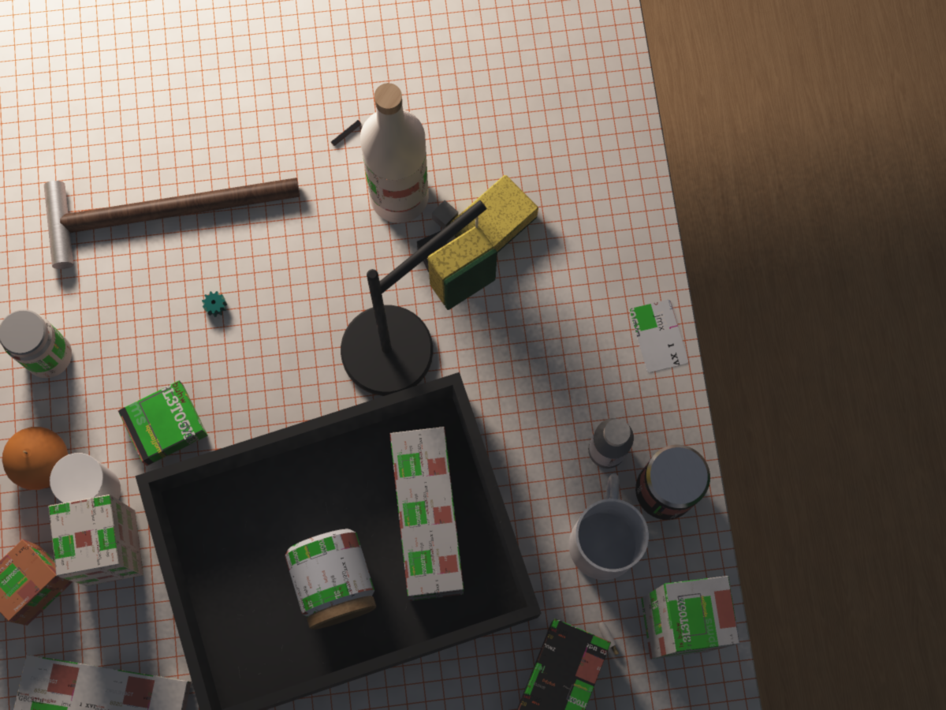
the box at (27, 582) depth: 1.6m
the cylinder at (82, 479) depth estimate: 1.6m
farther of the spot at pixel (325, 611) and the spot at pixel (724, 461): the spot at pixel (724, 461)
